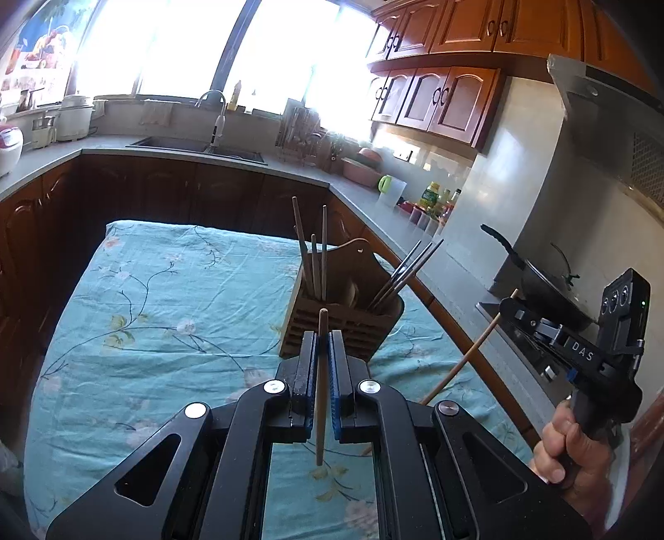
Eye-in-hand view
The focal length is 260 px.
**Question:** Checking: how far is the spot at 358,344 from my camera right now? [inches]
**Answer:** The spot at 358,344 sits about 14.4 in away.

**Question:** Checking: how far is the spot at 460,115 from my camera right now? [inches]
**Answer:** The spot at 460,115 sits about 33.6 in away.

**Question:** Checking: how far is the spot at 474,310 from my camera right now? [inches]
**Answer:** The spot at 474,310 sits about 24.0 in away.

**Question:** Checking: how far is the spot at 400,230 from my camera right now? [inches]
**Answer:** The spot at 400,230 sits about 39.6 in away.

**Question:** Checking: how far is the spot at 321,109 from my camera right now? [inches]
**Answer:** The spot at 321,109 sits about 61.1 in away.

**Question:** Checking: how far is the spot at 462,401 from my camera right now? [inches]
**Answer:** The spot at 462,401 sits about 15.1 in away.

